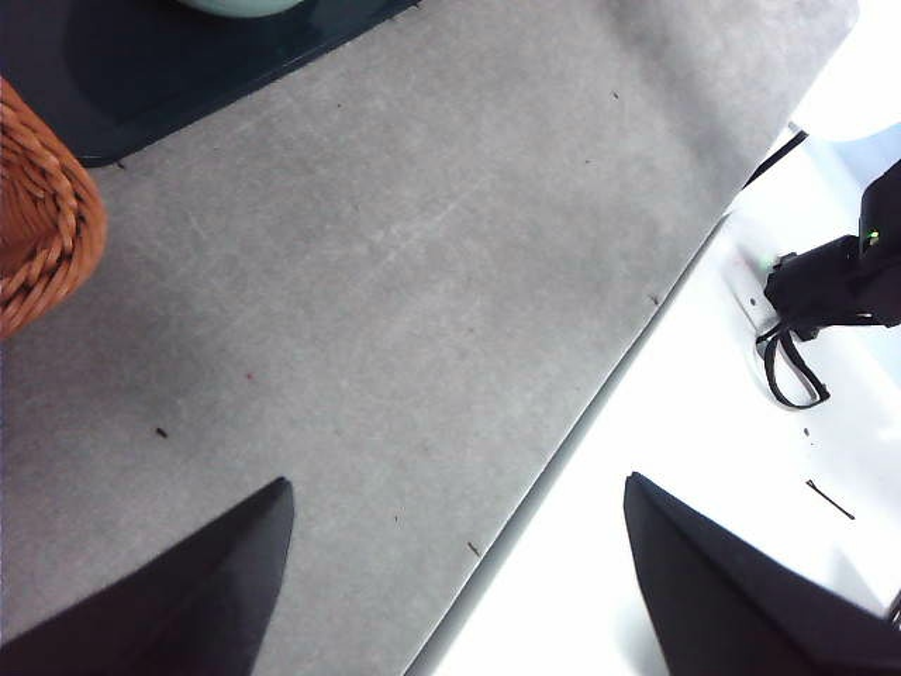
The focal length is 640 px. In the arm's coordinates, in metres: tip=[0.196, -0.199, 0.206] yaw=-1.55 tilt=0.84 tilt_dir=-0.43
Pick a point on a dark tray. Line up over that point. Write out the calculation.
Dark tray: pixel (117, 73)
Where the gripper would land: (274, 551)
Gap right in the image ≈ -0.098 m
Gap up in the image ≈ 0.207 m
Image right, in the arm's axes = (cos(yaw), sin(yaw)) = (cos(-1.55), sin(-1.55)) = (0.021, -1.000)
Image up, in the arm's axes = (-sin(yaw), cos(yaw)) = (1.000, 0.021)
Move = gap right × image right + gap up × image up = -0.098 × (0.021, -1.000) + 0.207 × (1.000, 0.021) = (0.205, 0.102) m
New position = tip + move = (0.196, -0.199) + (0.205, 0.102) = (0.401, -0.097) m
Distance to move = √(0.205² + 0.102²) = 0.229 m
Lined up to begin with (within 0.02 m)? 0.229 ≥ 0.02, so no
